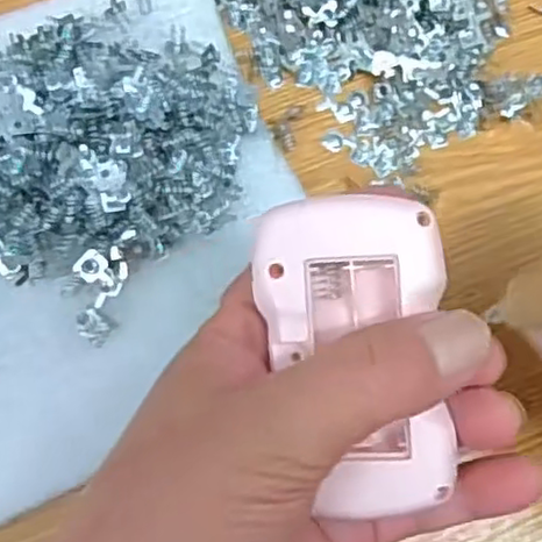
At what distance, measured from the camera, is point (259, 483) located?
0.178 metres

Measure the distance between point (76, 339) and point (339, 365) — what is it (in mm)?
125

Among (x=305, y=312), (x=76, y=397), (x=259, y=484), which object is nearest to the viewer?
(x=259, y=484)

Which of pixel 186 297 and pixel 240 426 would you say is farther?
pixel 186 297

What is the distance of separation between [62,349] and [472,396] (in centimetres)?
14.5

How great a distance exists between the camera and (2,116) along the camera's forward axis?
0.906 ft

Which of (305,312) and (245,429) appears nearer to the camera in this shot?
(245,429)

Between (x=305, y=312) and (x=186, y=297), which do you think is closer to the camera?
(x=305, y=312)

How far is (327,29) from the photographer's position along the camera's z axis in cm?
31.3

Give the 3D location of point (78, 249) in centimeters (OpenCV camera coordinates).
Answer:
(-7.0, -0.8, 27.6)

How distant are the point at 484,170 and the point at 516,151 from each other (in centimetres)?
1.7

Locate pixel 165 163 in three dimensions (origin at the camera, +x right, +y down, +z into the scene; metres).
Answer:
(-0.038, -0.039, 0.274)

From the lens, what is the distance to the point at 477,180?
30.8 cm

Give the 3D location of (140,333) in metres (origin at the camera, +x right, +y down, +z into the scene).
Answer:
(-0.048, 0.022, 0.279)

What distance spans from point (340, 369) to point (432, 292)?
0.132 feet

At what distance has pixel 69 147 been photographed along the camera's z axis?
0.269 metres

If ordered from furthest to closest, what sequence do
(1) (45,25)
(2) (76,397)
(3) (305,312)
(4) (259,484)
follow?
(1) (45,25) → (2) (76,397) → (3) (305,312) → (4) (259,484)

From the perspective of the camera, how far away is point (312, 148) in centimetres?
30.9

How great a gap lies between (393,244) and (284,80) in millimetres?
135

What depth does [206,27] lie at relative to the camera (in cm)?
30.9

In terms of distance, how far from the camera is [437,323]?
194 mm

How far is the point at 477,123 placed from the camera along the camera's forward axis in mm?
314

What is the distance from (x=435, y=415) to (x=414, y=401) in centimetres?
2.2
